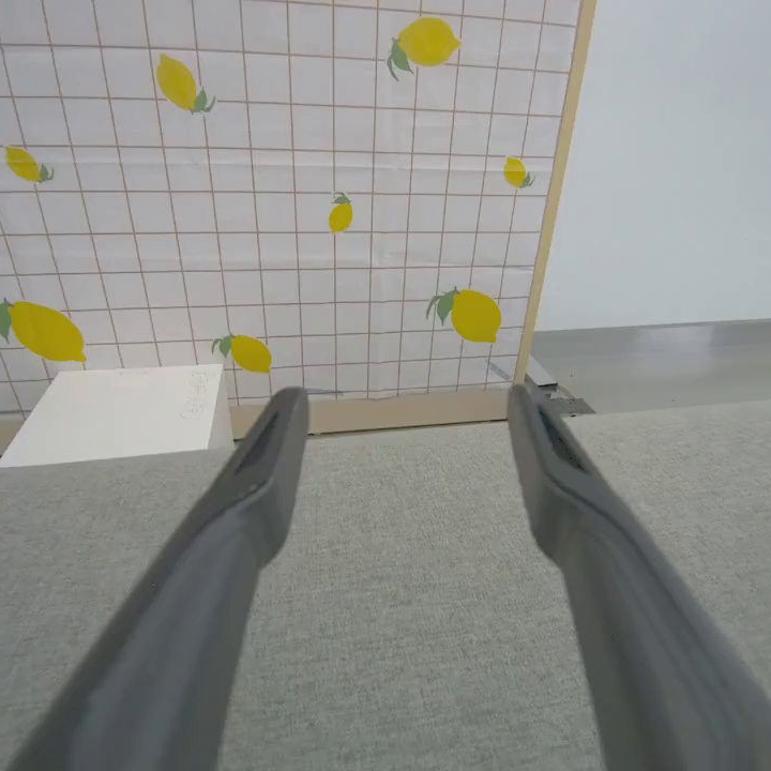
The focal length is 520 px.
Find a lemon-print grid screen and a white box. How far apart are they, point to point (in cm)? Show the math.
Lemon-print grid screen: pixel (132, 193), depth ≈ 62.5 cm
White box: pixel (116, 418), depth ≈ 64.2 cm
Difference in the image plane ≈ 27.4 cm
Depth difference = 64.2 − 62.5 = 1.7 cm
Straight-line distance = √(difference in the image plane² + depth difference²) = √(27.4² + 1.7²) = 27.5 cm
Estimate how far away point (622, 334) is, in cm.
111.4
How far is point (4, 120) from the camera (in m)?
0.561
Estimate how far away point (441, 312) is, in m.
0.786
